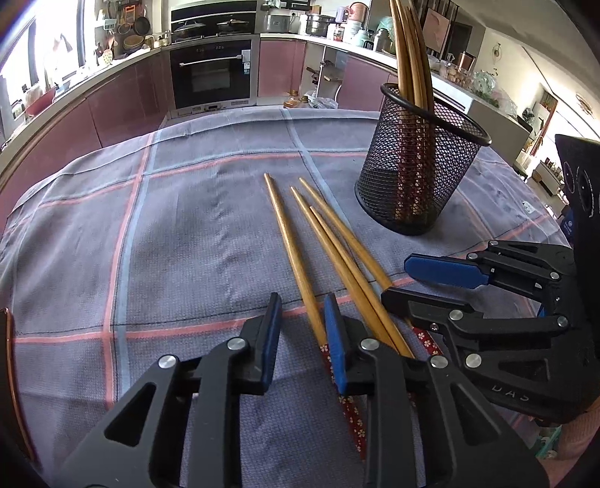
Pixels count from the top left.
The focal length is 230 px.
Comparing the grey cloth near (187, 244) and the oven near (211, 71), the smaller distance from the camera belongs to the grey cloth.
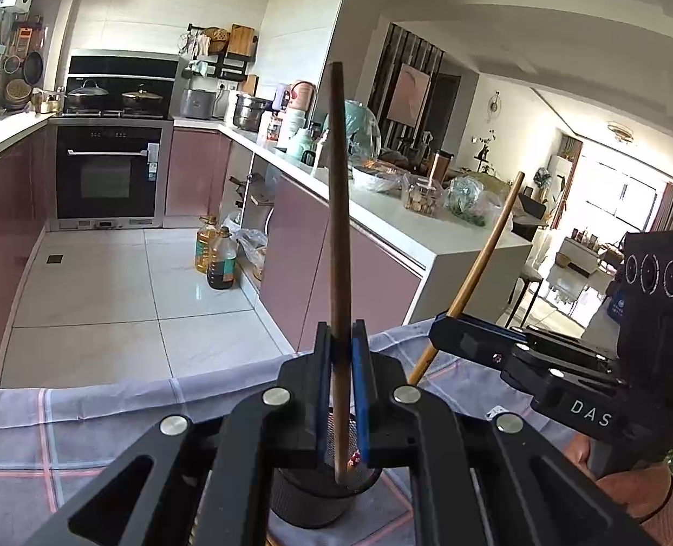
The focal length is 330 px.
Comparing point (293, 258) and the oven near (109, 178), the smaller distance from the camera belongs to point (293, 258).
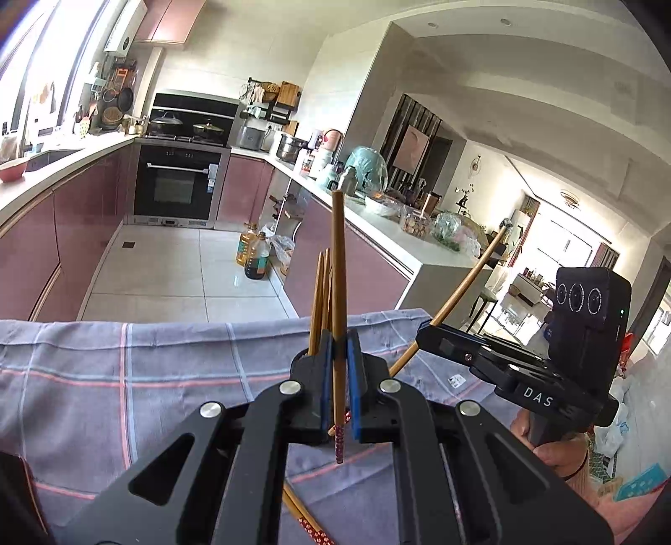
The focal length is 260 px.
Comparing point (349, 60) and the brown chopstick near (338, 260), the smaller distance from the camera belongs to the brown chopstick near (338, 260).
